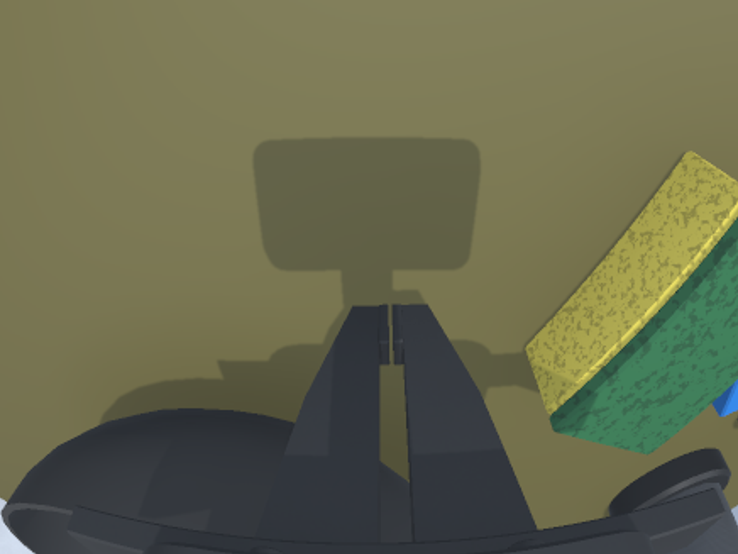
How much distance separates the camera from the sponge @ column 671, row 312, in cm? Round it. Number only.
9
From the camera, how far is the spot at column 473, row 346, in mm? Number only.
142
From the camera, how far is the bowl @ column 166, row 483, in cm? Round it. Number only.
9
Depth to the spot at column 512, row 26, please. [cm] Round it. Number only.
8
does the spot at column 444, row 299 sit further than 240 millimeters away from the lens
no
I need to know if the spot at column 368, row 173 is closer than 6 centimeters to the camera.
no
